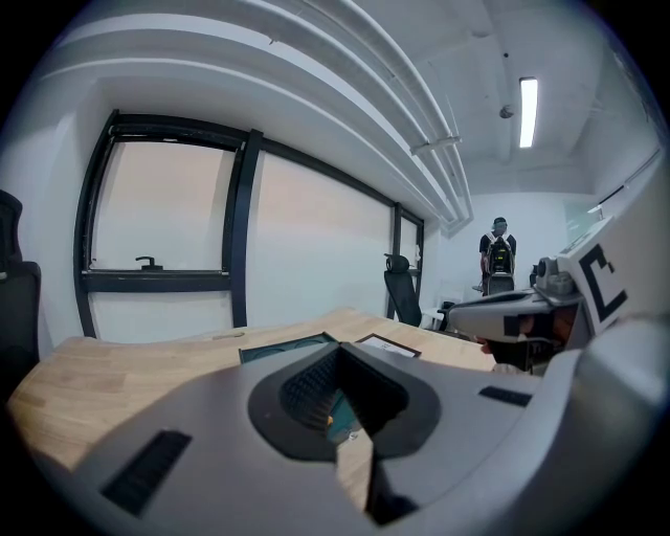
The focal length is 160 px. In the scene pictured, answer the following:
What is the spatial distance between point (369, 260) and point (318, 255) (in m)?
0.622

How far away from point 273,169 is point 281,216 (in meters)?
0.312

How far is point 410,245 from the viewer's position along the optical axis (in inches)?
87.35

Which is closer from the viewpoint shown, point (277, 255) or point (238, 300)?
point (238, 300)

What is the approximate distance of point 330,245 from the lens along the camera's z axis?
1.226 meters

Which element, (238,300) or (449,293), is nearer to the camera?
(238,300)

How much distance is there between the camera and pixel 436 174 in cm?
133.7

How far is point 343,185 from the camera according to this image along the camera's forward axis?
4.187 feet

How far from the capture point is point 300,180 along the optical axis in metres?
1.007

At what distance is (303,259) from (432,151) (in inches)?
54.48

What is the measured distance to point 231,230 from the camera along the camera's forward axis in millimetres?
706

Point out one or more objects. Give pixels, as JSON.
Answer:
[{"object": "person", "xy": [501, 251]}]

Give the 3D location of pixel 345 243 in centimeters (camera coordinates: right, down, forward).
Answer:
(9.9, -20.9, 134.0)

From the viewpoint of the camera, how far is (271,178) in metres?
0.875

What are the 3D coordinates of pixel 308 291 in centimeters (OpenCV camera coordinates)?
(-18.8, 17.2, 112.4)

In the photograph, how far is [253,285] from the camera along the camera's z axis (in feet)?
2.849

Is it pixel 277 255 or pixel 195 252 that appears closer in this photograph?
pixel 195 252

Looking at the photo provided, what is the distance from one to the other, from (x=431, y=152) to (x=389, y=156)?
362mm
